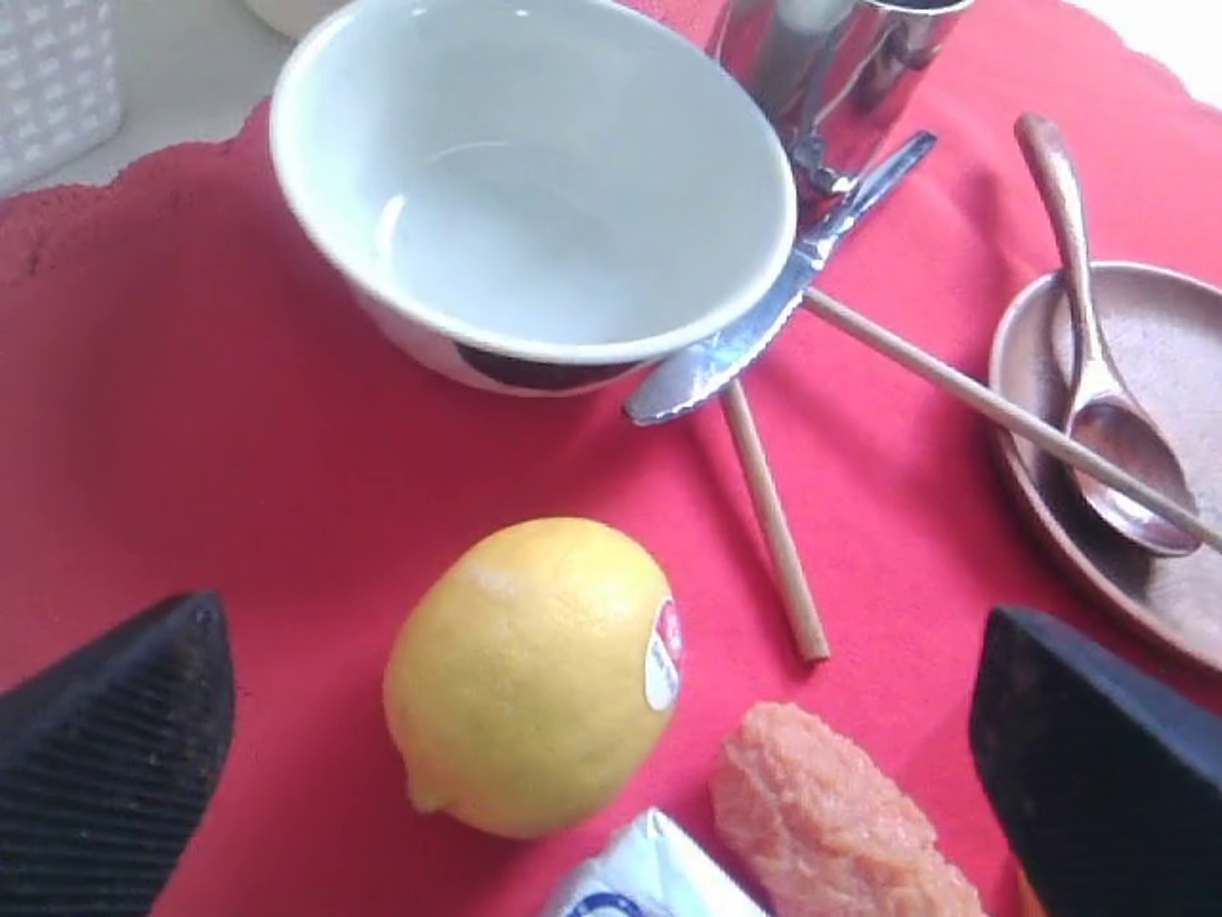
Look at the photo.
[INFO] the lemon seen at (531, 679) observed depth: 6.3 inches.
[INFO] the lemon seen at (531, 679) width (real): 2.1 inches.
